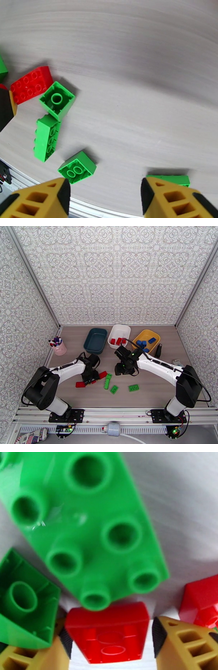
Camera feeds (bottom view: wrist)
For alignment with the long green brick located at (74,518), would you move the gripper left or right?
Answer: left
